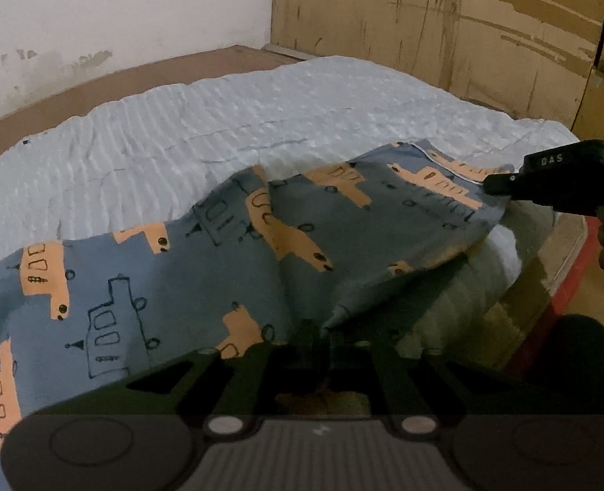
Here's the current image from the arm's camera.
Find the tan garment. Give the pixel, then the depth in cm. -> not in this picture
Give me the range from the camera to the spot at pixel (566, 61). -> 45.5 centimetres
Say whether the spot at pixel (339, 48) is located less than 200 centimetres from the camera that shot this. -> yep
